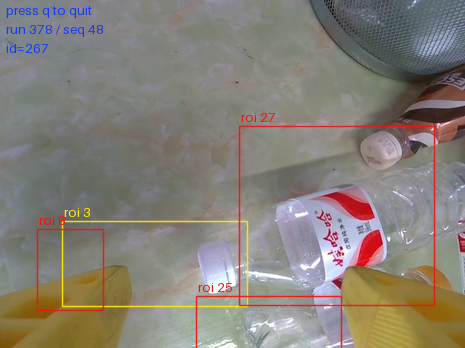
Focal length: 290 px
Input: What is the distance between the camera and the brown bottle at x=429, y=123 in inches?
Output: Estimated at 10 inches.
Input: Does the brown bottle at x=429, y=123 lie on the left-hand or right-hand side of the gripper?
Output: I'd say right.
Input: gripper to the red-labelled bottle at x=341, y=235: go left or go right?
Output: Hmm, right.
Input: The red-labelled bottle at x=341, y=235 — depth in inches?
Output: Somewhere near 7 inches.
